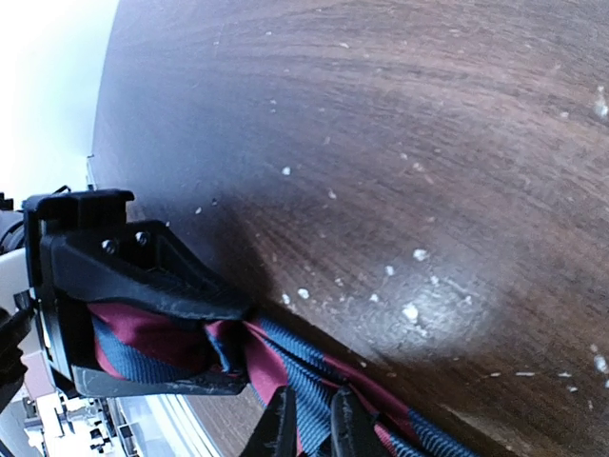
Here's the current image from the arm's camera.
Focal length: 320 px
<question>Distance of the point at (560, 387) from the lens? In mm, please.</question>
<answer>50</answer>
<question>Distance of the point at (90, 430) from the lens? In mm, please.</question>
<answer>2240</answer>
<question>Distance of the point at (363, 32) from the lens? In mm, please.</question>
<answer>81</answer>
